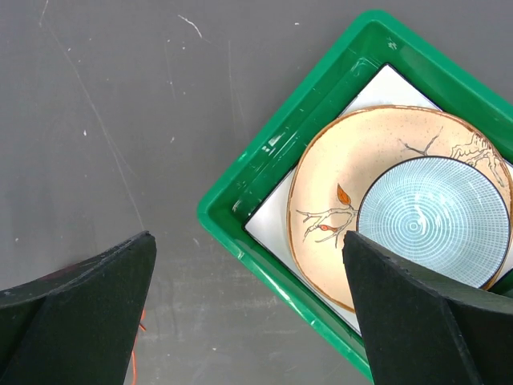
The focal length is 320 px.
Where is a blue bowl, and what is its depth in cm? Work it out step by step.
Position in the image: (433, 218)
Edge pixels: (376, 181), (506, 246)
Size in the image = sqrt((506 - 376)^2 + (246 - 181)^2) = 145 px
Physical size ≈ 11.0 cm
Depth = focal length * physical size / size in the image = 320 * 11.0 / 145 = 24.3 cm
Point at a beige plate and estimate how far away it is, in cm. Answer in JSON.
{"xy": [361, 176], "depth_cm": 30.3}
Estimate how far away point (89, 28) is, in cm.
38.0
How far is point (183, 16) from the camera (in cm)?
36.1
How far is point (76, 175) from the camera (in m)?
0.378
